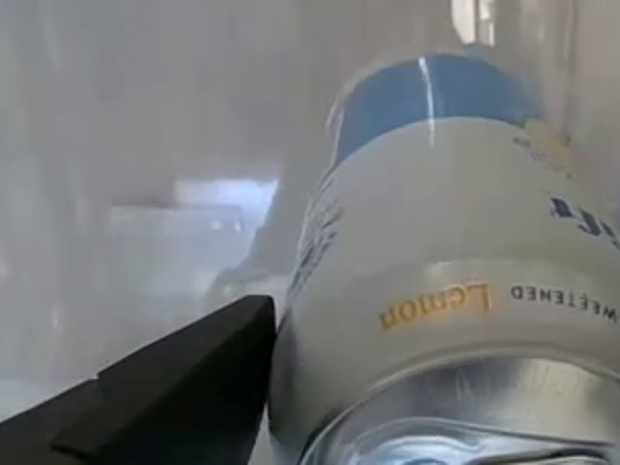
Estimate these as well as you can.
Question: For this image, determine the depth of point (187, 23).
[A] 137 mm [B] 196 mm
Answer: [B]

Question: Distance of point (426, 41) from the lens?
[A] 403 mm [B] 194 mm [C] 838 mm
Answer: [B]

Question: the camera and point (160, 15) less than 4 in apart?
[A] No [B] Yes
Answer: [A]

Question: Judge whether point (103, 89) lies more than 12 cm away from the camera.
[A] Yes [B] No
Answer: [A]

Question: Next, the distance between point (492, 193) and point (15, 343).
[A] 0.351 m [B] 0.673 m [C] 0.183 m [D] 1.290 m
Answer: [C]

